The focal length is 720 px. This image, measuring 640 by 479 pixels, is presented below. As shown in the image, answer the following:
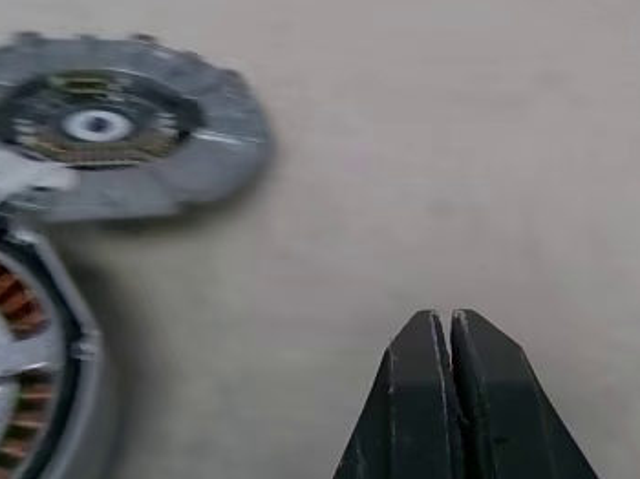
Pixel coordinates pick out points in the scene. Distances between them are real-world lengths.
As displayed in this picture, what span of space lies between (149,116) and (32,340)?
7.6cm

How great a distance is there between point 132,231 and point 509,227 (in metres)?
0.092

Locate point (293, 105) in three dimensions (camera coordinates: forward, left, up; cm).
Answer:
(20.3, 0.7, 3.8)

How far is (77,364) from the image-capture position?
0.139 m

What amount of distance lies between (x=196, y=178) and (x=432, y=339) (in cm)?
10.4

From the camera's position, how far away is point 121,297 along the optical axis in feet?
0.532

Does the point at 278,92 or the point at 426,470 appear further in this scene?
the point at 278,92

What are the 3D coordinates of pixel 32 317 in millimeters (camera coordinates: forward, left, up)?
(144, 56, -15)

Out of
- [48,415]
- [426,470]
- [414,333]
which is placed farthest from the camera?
[48,415]

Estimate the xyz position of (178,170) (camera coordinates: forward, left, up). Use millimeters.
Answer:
(179, 34, 17)

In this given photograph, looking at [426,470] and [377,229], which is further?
[377,229]

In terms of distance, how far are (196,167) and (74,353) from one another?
0.196 ft

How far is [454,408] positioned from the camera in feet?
0.252

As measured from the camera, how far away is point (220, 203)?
181mm

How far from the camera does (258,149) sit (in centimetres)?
19.0

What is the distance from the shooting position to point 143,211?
0.551ft

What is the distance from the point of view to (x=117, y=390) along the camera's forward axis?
148 mm

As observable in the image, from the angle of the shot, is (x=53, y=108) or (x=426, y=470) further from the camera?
(x=53, y=108)

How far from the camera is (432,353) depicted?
85 mm

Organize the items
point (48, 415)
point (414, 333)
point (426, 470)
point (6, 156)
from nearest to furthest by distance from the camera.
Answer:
1. point (426, 470)
2. point (414, 333)
3. point (48, 415)
4. point (6, 156)

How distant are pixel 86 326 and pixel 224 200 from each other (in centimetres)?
5.1

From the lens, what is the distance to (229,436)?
0.466 ft

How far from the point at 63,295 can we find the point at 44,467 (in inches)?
1.32
